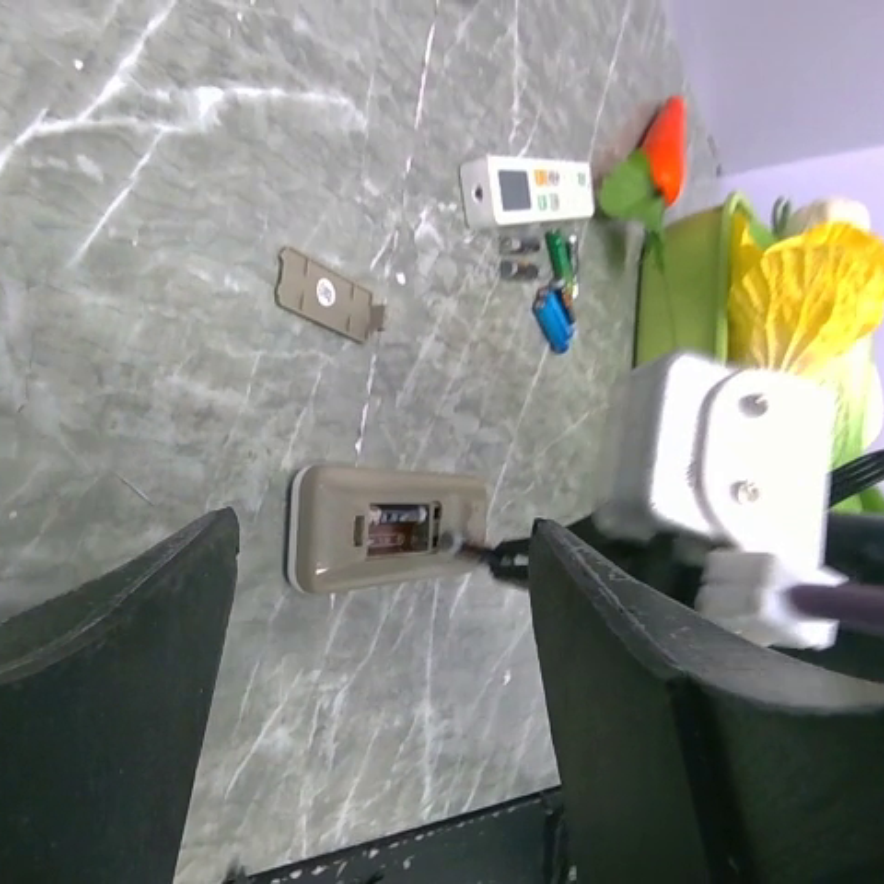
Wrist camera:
### Determine whether the gripper fingers lie to the left or right of the remote control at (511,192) in image coordinates.
(1) right
(2) left
2

### On which side of the gripper's jaws does the blue battery appear in the photo, left or right?
(1) right
(2) left
1

### fingertips past the blue battery after moving the gripper 5.9 inches forward?
(1) Yes
(2) No
2

